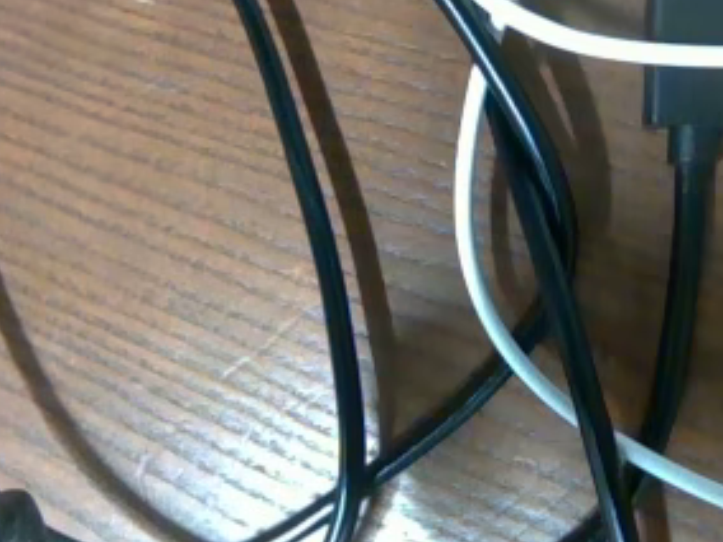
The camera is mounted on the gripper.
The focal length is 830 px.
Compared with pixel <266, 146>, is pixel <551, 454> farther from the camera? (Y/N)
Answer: N.
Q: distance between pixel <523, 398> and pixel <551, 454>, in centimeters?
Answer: 1
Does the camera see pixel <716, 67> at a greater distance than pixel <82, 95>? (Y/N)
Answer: N.
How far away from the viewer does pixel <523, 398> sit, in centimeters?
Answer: 14
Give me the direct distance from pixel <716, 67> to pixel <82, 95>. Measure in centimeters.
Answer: 12
